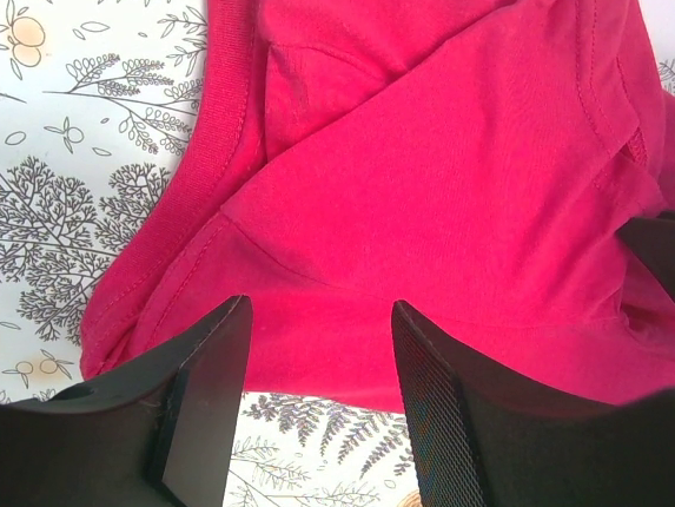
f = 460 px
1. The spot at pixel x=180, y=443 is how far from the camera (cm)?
7.9cm
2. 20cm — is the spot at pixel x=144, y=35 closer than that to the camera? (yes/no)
yes
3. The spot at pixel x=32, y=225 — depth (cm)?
17.3cm
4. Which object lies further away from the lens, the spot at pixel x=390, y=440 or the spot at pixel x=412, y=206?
the spot at pixel x=390, y=440
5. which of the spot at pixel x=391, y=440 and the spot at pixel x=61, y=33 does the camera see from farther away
the spot at pixel x=391, y=440
